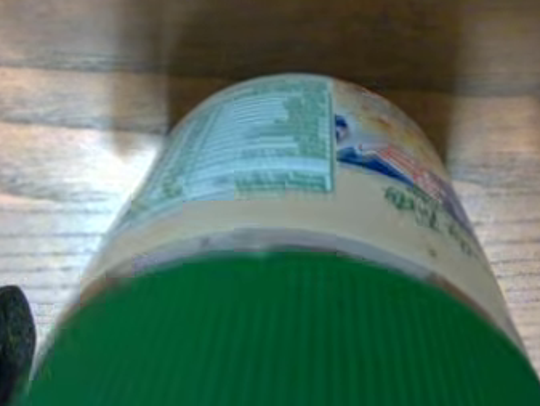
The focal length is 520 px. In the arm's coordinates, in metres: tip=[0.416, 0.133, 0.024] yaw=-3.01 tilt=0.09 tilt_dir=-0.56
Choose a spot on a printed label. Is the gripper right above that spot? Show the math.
Printed label: at (252, 148)
Going straight down, the gripper lands at: (290, 218)
Gap right in the image ≈ -0.004 m
Gap up in the image ≈ 0.037 m
Image right, in the arm's axes = (cos(yaw), sin(yaw)) = (cos(-3.01), sin(-3.01)) = (-0.991, -0.131)
Image up, in the arm's axes = (-sin(yaw), cos(yaw)) = (0.131, -0.991)
Move = gap right × image right + gap up × image up = -0.004 × (-0.991, -0.131) + 0.037 × (0.131, -0.991) = (0.009, -0.036) m
Target = tip + move = (0.416, 0.133) + (0.009, -0.036) = (0.425, 0.097) m
Length of the move = √(0.009² + (-0.036)²) = 0.037 m
Lined up (within 0.02 m)? 0.037 ≥ 0.02, so no
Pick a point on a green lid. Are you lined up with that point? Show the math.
Green lid: at (286, 331)
Going straight down, the gripper lands at: (290, 218)
Gap right in the image ≈ 0.003 m
Gap up in the image ≈ 0.031 m, after correcting for the viewing angle (in raw pixels, the point is below the landing spot)
Image right, in the arm's axes = (cos(yaw), sin(yaw)) = (cos(-3.01), sin(-3.01)) = (-0.991, -0.131)
Image up, in the arm's axes = (-sin(yaw), cos(yaw)) = (0.131, -0.991)
Move = gap right × image right + gap up × image up = 0.003 × (-0.991, -0.131) + 0.031 × (0.131, -0.991) = (0.001, -0.031) m
Target = tip + move = (0.416, 0.133) + (0.001, -0.031) = (0.417, 0.102) m
Length of the move = √(0.001² + (-0.031)²) = 0.031 m
Lined up (within 0.02 m)? 0.031 ≥ 0.02, so no
